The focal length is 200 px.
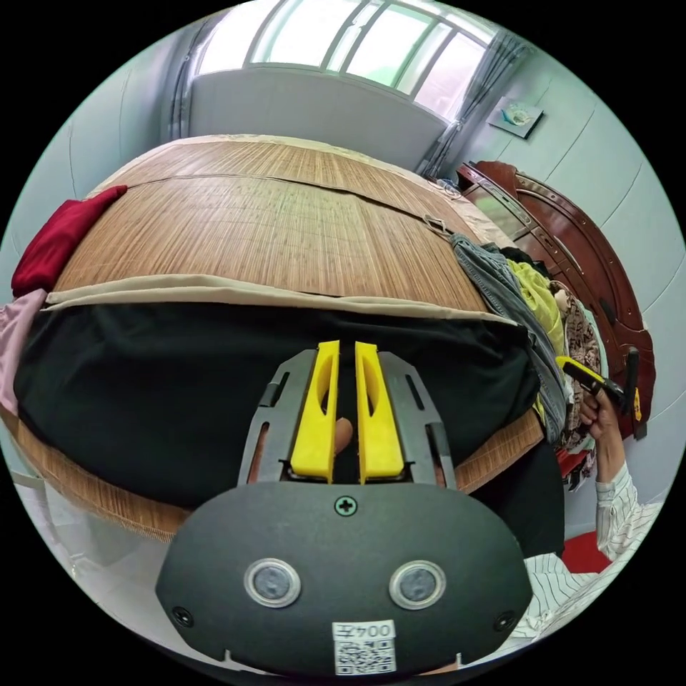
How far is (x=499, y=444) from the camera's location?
11.41 inches

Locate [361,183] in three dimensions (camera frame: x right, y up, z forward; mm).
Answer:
(57, 661, 640)

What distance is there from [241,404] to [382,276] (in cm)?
34.0

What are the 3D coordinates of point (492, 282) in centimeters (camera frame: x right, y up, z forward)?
(42.6, 19.5, 47.8)

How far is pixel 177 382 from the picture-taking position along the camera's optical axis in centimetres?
16.5

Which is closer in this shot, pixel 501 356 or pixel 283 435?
pixel 283 435

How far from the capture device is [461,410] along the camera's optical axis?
265mm

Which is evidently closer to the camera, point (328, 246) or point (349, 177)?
point (328, 246)

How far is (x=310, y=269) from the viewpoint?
333 millimetres

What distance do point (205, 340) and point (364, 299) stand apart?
8.79 inches

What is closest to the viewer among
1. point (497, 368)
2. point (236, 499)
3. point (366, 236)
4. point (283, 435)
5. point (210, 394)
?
point (236, 499)

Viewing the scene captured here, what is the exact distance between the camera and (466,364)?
309mm

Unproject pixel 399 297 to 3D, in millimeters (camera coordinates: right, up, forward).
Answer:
(104, 102, 379)

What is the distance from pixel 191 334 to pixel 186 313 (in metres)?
0.033

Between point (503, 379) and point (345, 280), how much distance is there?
1.175ft

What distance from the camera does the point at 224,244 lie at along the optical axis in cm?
29.4

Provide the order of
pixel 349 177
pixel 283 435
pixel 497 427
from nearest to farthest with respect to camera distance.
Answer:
pixel 283 435
pixel 497 427
pixel 349 177

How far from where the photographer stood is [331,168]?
2.158 ft

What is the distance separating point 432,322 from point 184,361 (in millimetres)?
354

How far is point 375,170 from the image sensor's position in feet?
2.870

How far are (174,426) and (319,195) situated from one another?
0.630 metres

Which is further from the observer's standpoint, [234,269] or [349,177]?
[349,177]

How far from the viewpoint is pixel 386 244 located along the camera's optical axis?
0.460 meters
